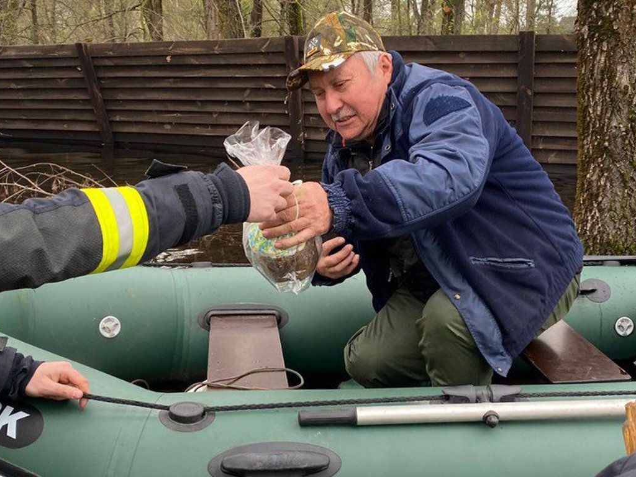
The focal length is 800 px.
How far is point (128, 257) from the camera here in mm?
1654

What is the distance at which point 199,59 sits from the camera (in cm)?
1032

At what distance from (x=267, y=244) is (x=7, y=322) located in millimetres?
1190

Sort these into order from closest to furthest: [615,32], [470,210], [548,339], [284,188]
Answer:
[284,188], [470,210], [548,339], [615,32]

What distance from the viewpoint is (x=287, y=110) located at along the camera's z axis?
9.85 m

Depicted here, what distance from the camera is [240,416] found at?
217cm

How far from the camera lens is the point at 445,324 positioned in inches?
95.6

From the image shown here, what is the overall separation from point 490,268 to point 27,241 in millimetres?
1386

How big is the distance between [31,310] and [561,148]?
6.88m

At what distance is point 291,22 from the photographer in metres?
11.2

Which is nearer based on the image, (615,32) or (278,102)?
(615,32)

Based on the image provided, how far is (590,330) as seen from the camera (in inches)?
124

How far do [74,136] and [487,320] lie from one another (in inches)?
410

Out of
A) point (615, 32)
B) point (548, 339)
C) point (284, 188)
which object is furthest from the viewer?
point (615, 32)

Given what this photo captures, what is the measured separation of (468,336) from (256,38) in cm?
795

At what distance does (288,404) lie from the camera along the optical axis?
2.19 m

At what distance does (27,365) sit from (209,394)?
50 centimetres

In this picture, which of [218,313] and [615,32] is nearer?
[218,313]

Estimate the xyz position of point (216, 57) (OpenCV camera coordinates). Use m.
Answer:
(-1.27, -2.28, 10.19)

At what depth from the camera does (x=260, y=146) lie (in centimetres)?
237

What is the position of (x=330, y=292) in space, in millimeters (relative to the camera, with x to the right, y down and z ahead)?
(49, 217, 3248)

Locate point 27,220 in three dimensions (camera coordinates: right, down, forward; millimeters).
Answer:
(-552, -34, 1560)
